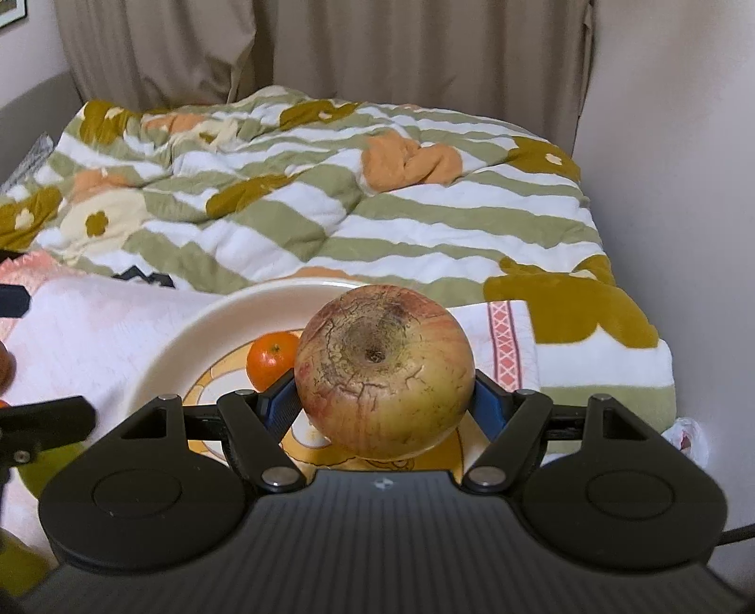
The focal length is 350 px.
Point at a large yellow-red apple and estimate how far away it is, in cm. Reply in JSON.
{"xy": [385, 371], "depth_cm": 10.8}
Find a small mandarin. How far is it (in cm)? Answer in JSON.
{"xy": [269, 360], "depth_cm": 17.2}
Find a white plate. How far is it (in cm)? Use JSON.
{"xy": [198, 326], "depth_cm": 18.7}
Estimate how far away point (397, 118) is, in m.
0.927
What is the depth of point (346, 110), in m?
0.986
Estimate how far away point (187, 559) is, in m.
0.033
